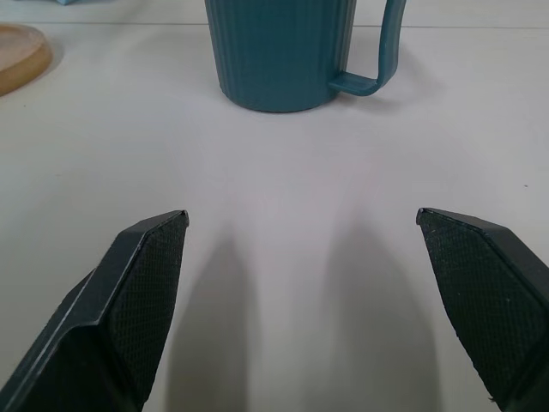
**Where in the image can you see a mug?**
(283, 51)

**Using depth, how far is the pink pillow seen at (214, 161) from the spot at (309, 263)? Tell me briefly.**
I can't spot any pink pillow.

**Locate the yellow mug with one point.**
I don't see the yellow mug anywhere in the frame.

**Please report the distance between the lens and the spot at (321, 227). Tell me briefly.**
Estimated at 128 millimeters.

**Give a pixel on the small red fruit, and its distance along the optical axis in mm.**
There isn't a small red fruit in this view.

